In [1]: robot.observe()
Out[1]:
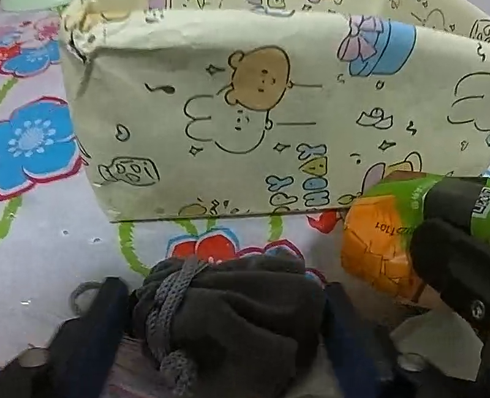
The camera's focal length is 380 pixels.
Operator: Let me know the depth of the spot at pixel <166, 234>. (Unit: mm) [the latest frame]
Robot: 167 millimeters.
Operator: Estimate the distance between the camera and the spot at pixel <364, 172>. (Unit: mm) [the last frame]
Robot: 157 millimeters.
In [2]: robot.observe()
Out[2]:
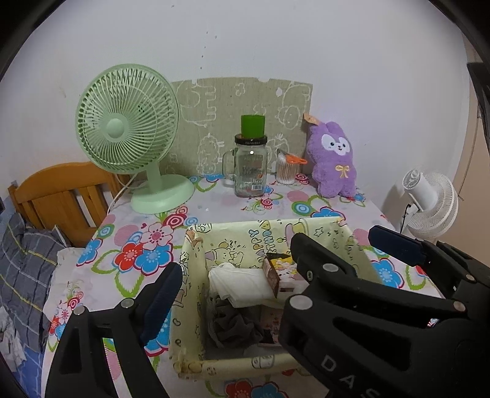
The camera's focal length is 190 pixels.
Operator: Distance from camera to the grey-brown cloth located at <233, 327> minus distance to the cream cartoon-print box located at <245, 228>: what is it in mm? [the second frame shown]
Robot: -64 millimeters.
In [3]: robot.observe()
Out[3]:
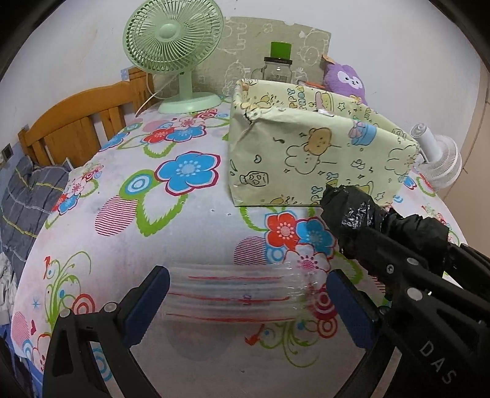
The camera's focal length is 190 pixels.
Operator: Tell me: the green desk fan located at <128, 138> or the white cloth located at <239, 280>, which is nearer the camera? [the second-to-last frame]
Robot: The white cloth.
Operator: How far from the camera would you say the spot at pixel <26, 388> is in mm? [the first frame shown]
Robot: 61 millimeters.
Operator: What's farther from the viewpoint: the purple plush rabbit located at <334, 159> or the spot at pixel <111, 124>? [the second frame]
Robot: The purple plush rabbit located at <334, 159>.
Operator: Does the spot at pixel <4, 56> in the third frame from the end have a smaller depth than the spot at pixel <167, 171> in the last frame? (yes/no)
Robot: No.
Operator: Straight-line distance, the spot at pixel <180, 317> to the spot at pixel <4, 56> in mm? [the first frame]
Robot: 312 millimeters.
